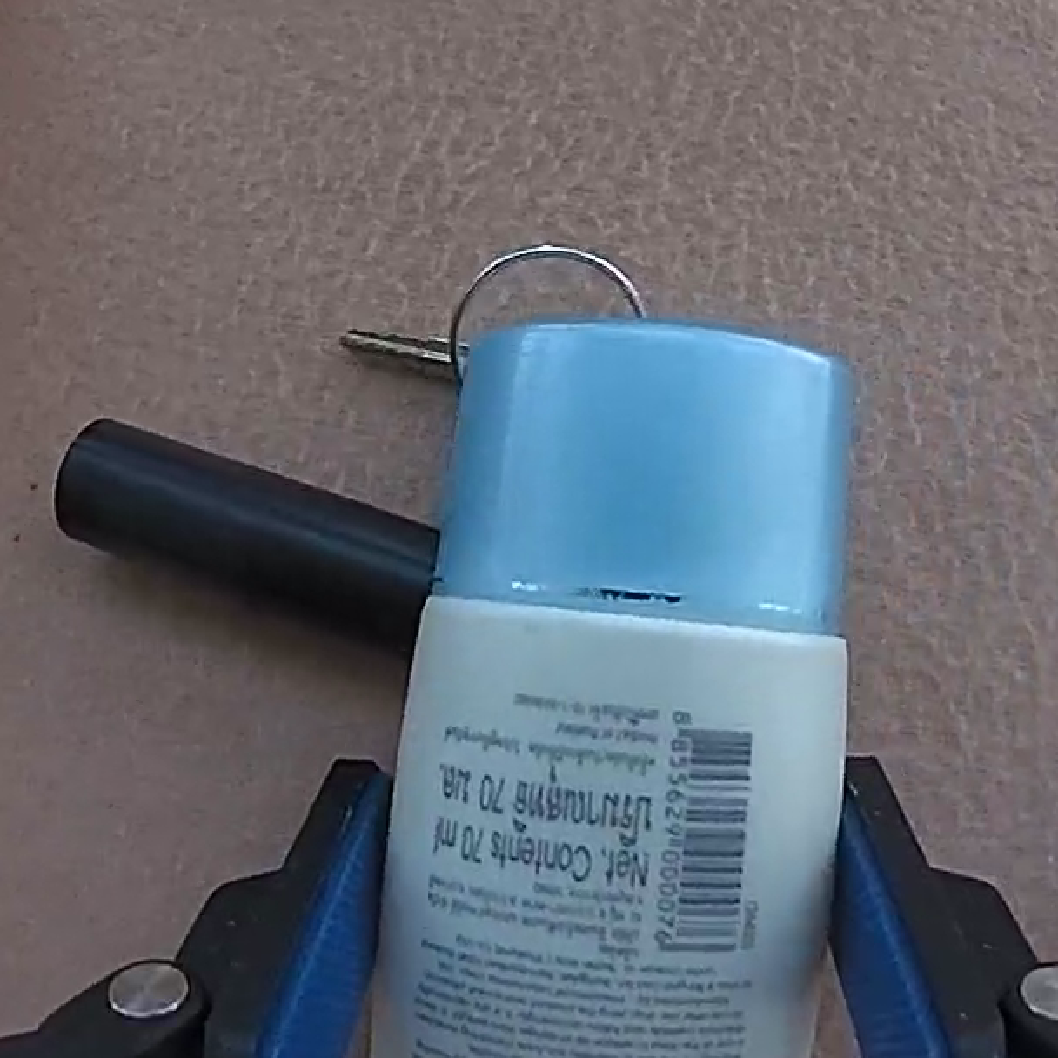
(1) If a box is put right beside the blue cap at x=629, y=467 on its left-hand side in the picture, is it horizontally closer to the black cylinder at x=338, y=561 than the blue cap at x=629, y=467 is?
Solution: yes
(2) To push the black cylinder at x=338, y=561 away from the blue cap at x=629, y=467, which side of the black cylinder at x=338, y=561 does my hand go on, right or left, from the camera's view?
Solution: right
